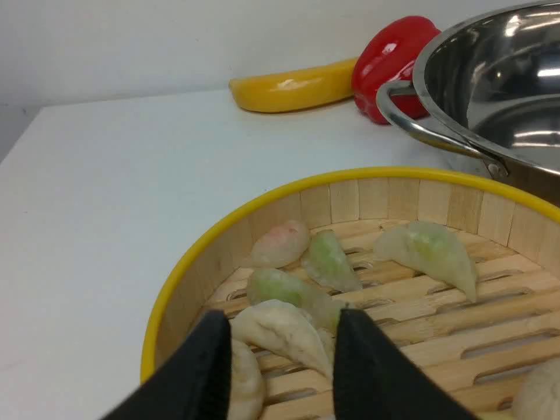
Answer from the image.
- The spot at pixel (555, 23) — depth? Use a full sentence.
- The spot at pixel (555, 23) has a depth from the camera of 43.1 centimetres.
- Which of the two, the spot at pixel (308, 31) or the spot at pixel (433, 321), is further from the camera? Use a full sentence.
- In terms of distance to the camera, between the spot at pixel (308, 31) and the spot at pixel (433, 321) the larger belongs to the spot at pixel (308, 31).
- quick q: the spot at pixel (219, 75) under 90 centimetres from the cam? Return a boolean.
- True
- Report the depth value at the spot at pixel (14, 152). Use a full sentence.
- The spot at pixel (14, 152) lies at roughly 50.4 centimetres from the camera.
